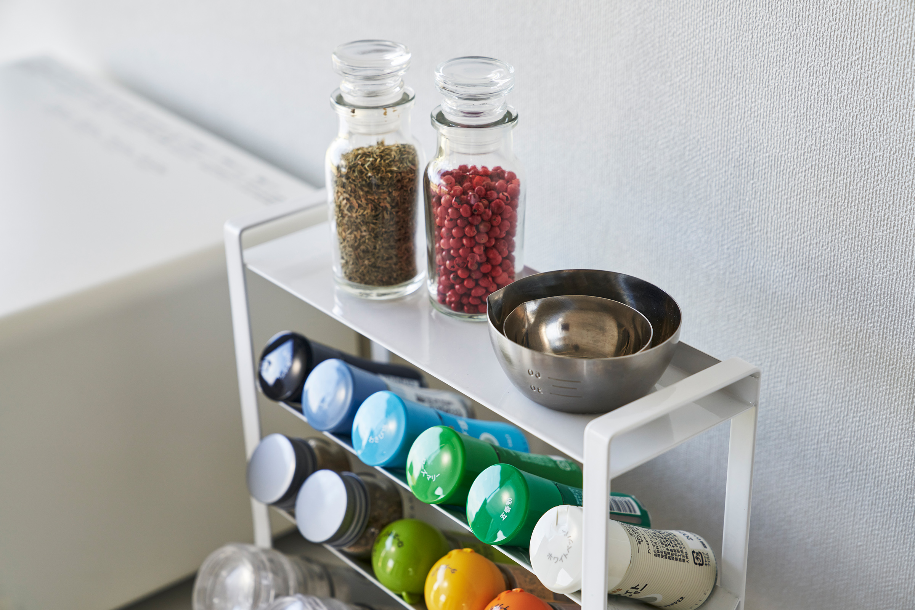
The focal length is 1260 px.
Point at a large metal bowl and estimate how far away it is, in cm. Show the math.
Pixel: (585, 371)
Edge pixels: (493, 342), (678, 340)
Apparent span = √((678 - 493)² + (342 - 340)²) = 185 px
Actual span ≈ 7.1 cm
Depth = focal length · actual span / apparent span = 1260 · 7.1 / 185 = 48.4 cm
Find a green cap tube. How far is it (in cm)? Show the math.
Pixel: (527, 502)
Edge pixels: (467, 504), (646, 511)
Apparent span = √((646 - 467)² + (511 - 504)²) = 179 px
Actual span ≈ 7.3 cm
Depth = focal length · actual span / apparent span = 1260 · 7.3 / 179 = 51.4 cm
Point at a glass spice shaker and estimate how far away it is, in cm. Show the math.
Pixel: (473, 188)
Edge pixels: (469, 318), (477, 56)
Apparent span = √((477 - 469)² + (318 - 56)²) = 262 px
Actual span ≈ 11.0 cm
Depth = focal length · actual span / apparent span = 1260 · 11.0 / 262 = 52.9 cm
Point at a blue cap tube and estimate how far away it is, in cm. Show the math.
Pixel: (411, 421)
Edge pixels: (352, 428), (520, 432)
Apparent span = √((520 - 352)² + (432 - 428)²) = 168 px
Actual span ≈ 7.6 cm
Depth = focal length · actual span / apparent span = 1260 · 7.6 / 168 = 57.0 cm
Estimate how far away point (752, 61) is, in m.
0.525
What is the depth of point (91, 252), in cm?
70.2
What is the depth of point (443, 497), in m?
0.530
